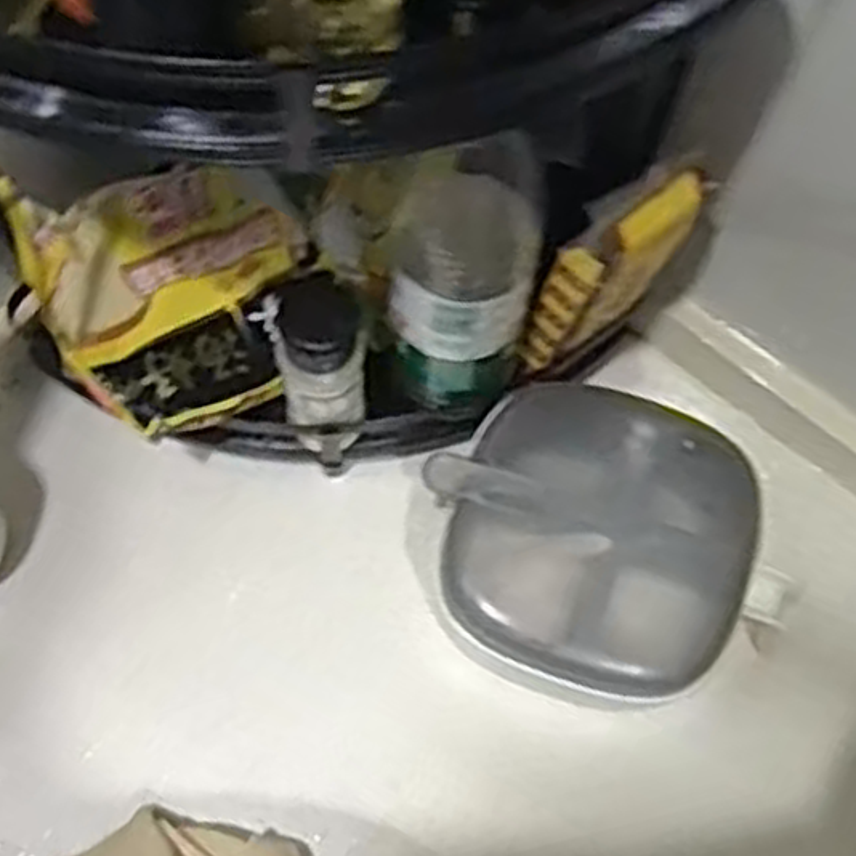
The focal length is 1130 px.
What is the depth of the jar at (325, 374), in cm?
52.3
